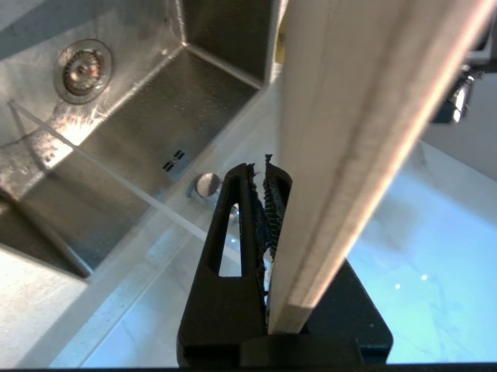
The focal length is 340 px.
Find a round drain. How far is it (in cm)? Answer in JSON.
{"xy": [84, 62], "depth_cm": 53.5}
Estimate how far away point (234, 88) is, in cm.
71.4
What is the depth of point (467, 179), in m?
0.83
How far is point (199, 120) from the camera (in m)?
0.67
